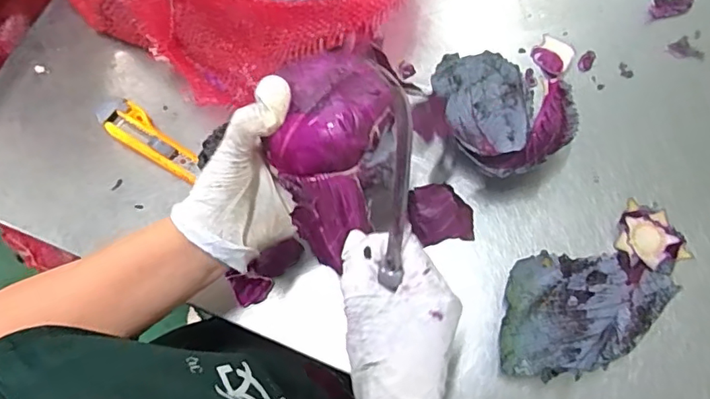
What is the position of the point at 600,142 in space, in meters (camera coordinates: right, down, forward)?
(0.243, -0.057, 0.512)

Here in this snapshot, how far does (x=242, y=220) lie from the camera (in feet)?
1.210

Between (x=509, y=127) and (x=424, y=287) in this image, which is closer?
(x=424, y=287)

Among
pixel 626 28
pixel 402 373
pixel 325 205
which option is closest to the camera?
pixel 402 373

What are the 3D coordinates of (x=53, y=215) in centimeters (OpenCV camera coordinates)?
(-29.8, 1.6, 52.3)

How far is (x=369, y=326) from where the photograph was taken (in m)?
0.314

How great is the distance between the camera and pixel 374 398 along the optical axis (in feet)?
1.000

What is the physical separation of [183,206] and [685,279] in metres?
0.430

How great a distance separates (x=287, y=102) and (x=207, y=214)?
0.096 meters

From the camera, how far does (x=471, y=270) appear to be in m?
0.480

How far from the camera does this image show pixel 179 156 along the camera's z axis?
0.519m

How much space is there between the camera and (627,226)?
1.506 feet

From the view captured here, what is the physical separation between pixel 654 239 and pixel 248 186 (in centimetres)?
34.1

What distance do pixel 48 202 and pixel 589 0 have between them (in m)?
0.610

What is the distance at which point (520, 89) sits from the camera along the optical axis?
0.516 metres

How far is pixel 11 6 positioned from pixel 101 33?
181mm

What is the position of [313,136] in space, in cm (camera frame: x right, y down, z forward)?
(-2.7, -4.1, 34.5)

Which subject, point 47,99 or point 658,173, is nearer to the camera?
point 658,173

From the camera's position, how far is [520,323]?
1.431 feet

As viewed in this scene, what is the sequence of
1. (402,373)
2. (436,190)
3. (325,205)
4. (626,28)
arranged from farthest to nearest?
(626,28), (436,190), (325,205), (402,373)

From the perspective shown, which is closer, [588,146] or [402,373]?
[402,373]

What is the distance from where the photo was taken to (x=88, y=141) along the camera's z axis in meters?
0.541

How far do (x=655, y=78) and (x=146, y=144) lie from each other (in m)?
0.518
